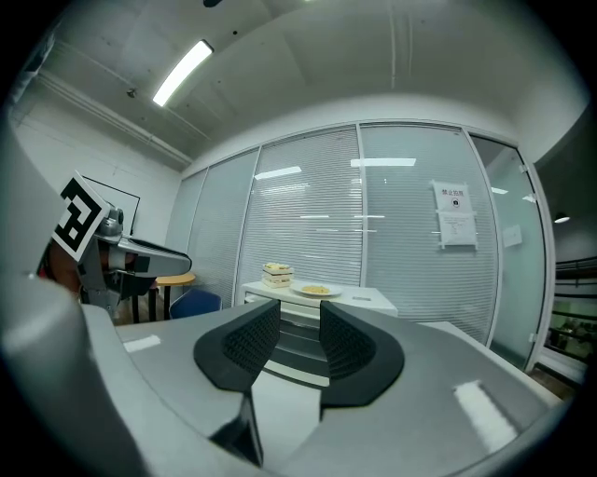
(1) is the camera less than 700 mm away from pixel x=294, y=234
[A] No [B] Yes
Solution: [A]
(2) Distance of pixel x=416, y=277 from the lens?
[A] 706 mm [B] 1325 mm
Solution: [A]
(3) What is the distance between pixel x=334, y=291 and pixel x=257, y=349, measured point to point?
[A] 1376 mm [B] 2827 mm [C] 326 mm [D] 670 mm
Solution: [C]
(4) Estimate the distance between the camera and pixel x=334, y=291.
[A] 582 mm [B] 368 mm [C] 1449 mm [D] 918 mm
Solution: [B]
(5) what is distance between pixel x=416, y=277 and pixel x=336, y=278
[A] 2170 mm [B] 1065 mm [C] 522 mm
Solution: [C]
(6) In terms of depth, which comes first from the camera: pixel x=257, y=349 or pixel x=313, y=190?
[A] pixel x=313, y=190 [B] pixel x=257, y=349
Solution: [B]
(7) Need the farther of pixel x=232, y=196 and pixel x=336, y=278 from the camera.
[A] pixel x=336, y=278 [B] pixel x=232, y=196
Solution: [B]
